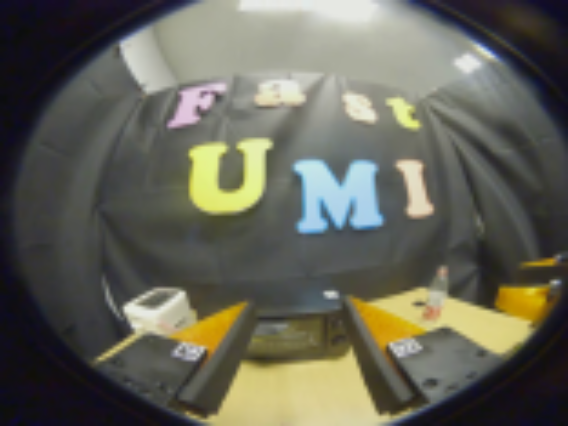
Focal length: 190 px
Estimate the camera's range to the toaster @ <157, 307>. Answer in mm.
~351 mm.
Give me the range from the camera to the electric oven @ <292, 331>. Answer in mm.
~335 mm.
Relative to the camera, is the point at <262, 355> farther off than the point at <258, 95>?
No.
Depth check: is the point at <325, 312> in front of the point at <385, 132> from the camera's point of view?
Yes.
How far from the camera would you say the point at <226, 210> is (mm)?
~683 mm.
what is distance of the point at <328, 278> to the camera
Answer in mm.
~670 mm.
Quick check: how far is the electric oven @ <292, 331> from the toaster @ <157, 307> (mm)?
~350 mm.
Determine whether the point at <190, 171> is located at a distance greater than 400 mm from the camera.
Yes.
